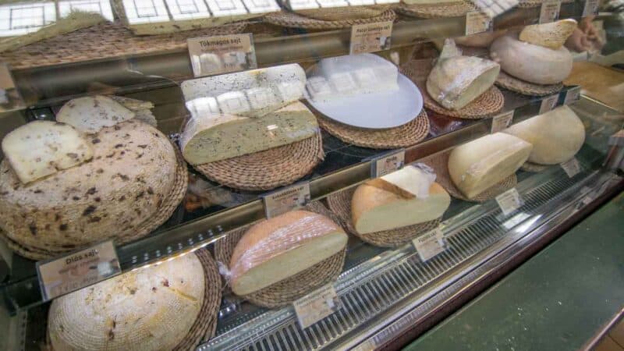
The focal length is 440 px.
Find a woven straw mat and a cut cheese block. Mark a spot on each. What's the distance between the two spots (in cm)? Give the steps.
Woven straw mat: pixel (292, 282), depth ≈ 89.4 cm
Cut cheese block: pixel (244, 132), depth ≈ 76.8 cm
Offset in the image plane ≈ 30.5 cm
Depth offset = 89.4 − 76.8 = 12.6 cm
Total distance = √(offset in the image plane² + depth offset²) = √(30.5² + 12.6²) = 33.0 cm
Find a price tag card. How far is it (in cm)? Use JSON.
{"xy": [77, 270], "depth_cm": 55.5}
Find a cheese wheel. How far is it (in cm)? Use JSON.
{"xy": [282, 249], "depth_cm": 83.7}
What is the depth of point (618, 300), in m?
1.005
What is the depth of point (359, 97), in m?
0.911
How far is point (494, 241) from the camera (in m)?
1.072
